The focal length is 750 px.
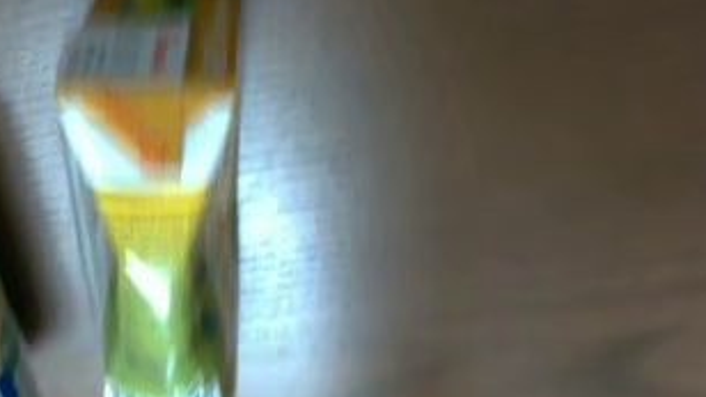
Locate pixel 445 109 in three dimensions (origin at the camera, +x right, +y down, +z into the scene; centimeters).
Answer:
(2.5, -2.5, 22.2)

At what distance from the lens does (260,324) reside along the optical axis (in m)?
0.258

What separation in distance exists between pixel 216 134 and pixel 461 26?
0.282 ft

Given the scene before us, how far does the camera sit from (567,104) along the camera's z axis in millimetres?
227

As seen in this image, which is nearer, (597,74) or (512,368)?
(597,74)

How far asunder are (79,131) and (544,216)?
0.504ft

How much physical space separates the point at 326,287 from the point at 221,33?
110 mm

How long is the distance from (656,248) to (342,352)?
0.107 m

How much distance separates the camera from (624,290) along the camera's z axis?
27.0 centimetres

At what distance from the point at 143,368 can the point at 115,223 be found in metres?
0.044

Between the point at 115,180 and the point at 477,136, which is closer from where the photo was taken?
the point at 115,180

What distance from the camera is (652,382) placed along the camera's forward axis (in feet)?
0.973

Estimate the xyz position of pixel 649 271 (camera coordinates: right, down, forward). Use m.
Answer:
(0.094, 0.025, 0.267)

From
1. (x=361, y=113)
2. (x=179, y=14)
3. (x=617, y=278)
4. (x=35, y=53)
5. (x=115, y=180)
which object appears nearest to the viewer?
(x=115, y=180)

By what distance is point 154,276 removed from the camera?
6.45 inches

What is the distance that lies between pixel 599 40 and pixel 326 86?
0.073 metres

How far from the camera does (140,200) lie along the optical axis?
154 millimetres

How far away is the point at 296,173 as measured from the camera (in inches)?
8.95

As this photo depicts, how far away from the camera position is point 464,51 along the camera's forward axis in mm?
214

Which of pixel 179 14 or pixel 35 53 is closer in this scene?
pixel 179 14

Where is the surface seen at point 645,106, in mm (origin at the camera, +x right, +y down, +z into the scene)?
(80, -25, 231)

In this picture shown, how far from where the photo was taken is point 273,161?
224 millimetres

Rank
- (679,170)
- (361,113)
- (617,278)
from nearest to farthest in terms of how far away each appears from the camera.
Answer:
(361,113), (679,170), (617,278)
